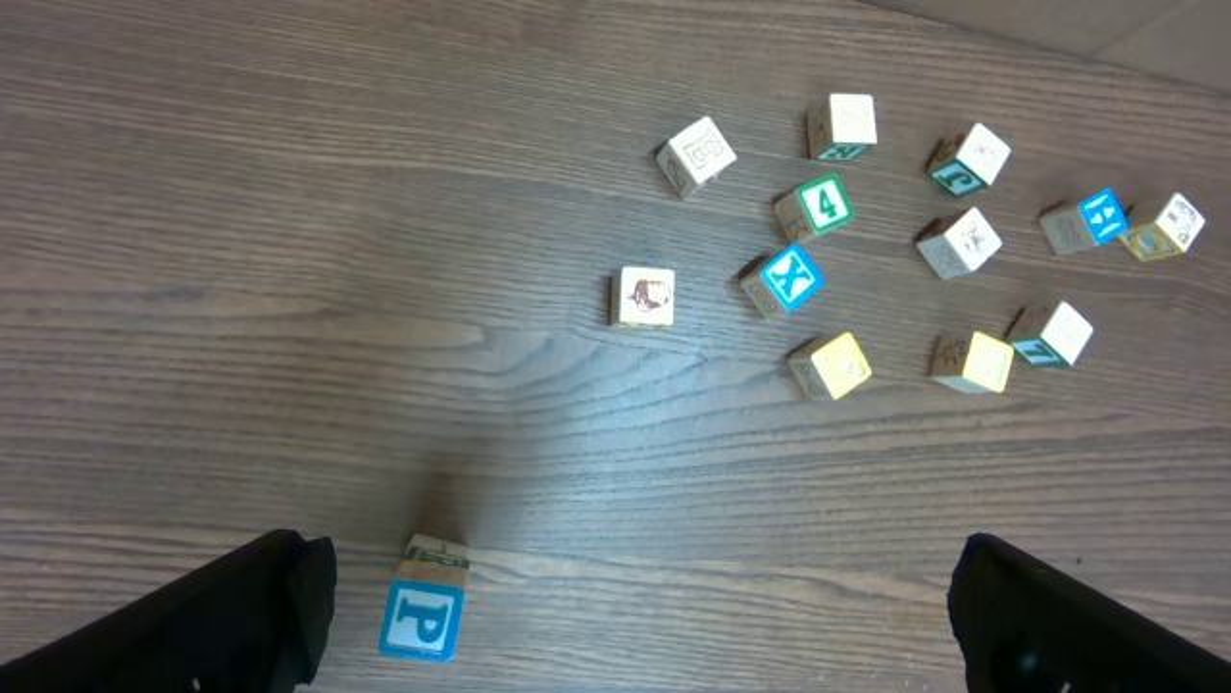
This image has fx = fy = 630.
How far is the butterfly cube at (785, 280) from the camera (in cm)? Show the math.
Real span ≈ 4.2 cm
Opposite edges: (754, 304), (813, 260)
Apparent span = √((813 - 754)² + (304 - 260)²) = 74 px
Depth = focal length × real span / apparent span = 630 × 4.2 / 74 = 35.8 cm
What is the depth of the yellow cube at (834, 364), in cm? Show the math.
Real span ≈ 4.0 cm
Opposite edges: (801, 384), (860, 349)
Apparent span = √((860 - 801)² + (384 - 349)²) = 69 px
Depth = focal length × real span / apparent span = 630 × 4.0 / 69 = 36.5 cm
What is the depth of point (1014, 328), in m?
0.42
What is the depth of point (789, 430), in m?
0.39
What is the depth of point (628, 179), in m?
0.38
